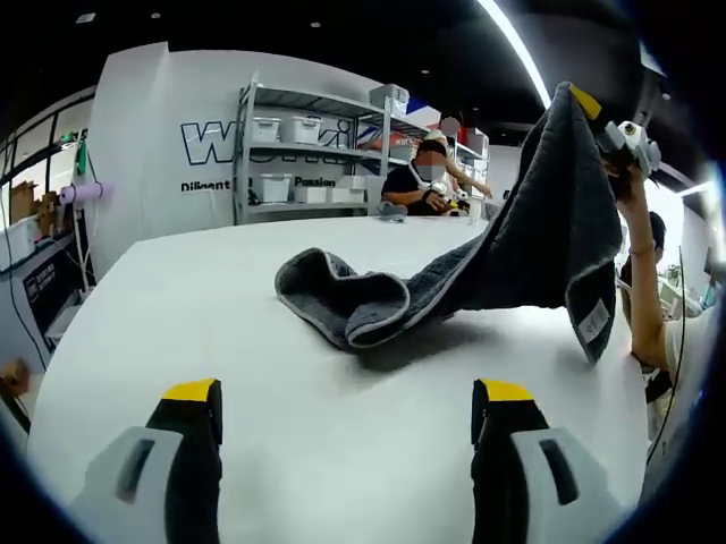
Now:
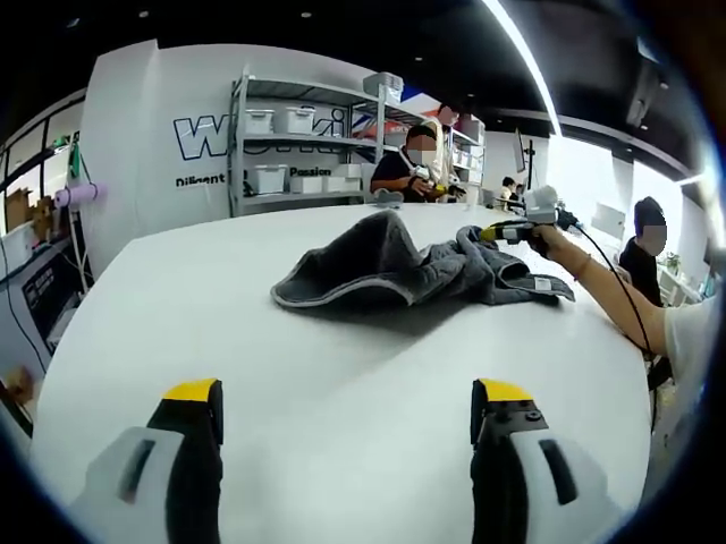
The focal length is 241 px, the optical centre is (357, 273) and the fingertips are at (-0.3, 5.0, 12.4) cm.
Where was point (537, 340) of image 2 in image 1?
[538, 349]
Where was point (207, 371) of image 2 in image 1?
[207, 371]
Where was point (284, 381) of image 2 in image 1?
[286, 384]
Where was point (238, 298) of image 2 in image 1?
[242, 303]
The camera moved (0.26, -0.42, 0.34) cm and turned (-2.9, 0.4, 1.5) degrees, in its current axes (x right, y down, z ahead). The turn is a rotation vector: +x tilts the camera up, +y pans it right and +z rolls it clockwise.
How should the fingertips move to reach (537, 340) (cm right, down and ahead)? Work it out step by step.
Same point in image 1: (538, 349)
Lens distortion: too large to triangulate
Depth by eye ≈ 22.7 cm
Right of the camera ≈ 22.3 cm
Down from the camera ≈ 8.3 cm
From the fingertips = (right, down, depth) - fingertips = (22.3, 8.3, 22.7) - (-0.3, 5.0, 12.4) = (22.6, 3.3, 10.3) cm
Is that point where the fingertips would close? no
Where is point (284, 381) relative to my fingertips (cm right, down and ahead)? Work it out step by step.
Same point in image 1: (286, 384)
Lens distortion: too large to triangulate
Depth by eye ≈ 18.0 cm
Right of the camera ≈ -6.1 cm
Down from the camera ≈ 9.0 cm
From the fingertips = (right, down, depth) - fingertips = (-6.1, 9.0, 18.0) - (-0.3, 5.0, 12.4) = (-5.8, 4.0, 5.6) cm
Is that point where the fingertips would close? no
